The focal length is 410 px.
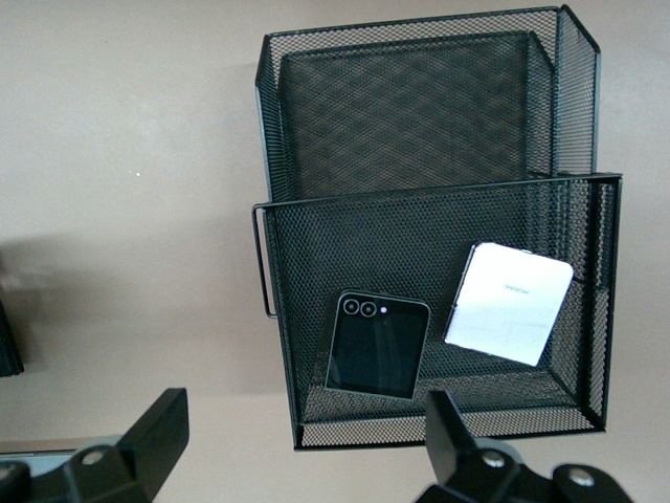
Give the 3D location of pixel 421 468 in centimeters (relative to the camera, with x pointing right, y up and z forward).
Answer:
(10.4, -26.7, 49.8)

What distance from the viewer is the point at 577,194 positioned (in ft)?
1.04

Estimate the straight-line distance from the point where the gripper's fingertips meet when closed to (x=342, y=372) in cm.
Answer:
16.0

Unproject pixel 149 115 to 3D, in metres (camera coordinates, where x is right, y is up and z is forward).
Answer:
(-0.195, 0.142, 0.417)

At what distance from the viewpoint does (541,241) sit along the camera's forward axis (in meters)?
0.40

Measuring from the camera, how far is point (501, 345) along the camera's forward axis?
1.010ft

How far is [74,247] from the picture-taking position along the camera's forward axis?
45.1cm

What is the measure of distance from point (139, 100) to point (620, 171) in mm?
501

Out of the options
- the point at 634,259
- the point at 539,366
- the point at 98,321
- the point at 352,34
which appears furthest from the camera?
the point at 98,321

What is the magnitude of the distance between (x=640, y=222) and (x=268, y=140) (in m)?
0.40

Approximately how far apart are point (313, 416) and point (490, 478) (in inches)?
10.91

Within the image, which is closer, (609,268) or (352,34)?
(609,268)

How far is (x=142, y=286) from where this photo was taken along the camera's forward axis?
0.46m

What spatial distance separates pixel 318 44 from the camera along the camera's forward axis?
0.34m

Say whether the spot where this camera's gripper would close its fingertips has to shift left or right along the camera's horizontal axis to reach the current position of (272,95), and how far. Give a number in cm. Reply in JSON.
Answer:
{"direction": "left", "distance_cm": 4.2}

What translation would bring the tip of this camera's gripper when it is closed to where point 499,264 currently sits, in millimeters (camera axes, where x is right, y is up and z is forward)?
(129, 51, 131)

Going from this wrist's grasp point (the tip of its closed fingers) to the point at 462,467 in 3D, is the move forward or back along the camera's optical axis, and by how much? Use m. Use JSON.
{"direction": "back", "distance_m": 0.059}

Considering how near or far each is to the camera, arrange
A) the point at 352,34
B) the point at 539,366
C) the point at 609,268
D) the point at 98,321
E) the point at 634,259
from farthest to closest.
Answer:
1. the point at 98,321
2. the point at 634,259
3. the point at 539,366
4. the point at 352,34
5. the point at 609,268

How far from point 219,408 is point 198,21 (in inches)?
16.77

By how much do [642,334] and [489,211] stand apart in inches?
9.06

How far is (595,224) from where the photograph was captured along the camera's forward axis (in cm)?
30.0

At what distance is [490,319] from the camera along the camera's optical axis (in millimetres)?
303

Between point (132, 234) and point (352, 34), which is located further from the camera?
point (132, 234)

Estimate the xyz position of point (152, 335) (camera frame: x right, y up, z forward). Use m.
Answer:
(-0.216, -0.096, 0.471)

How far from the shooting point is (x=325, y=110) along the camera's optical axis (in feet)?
1.34

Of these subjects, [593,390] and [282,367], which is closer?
[593,390]

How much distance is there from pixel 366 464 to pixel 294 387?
241mm
